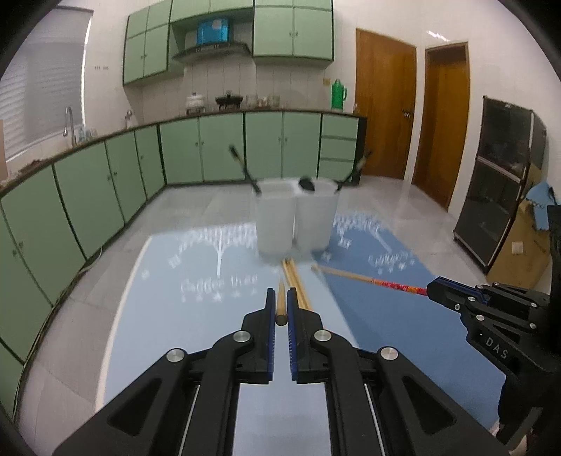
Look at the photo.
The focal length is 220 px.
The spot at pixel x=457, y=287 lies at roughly 133 mm from the camera.
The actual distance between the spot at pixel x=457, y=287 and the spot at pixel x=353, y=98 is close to 2713 mm.
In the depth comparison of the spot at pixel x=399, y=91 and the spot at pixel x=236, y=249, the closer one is the spot at pixel x=236, y=249.
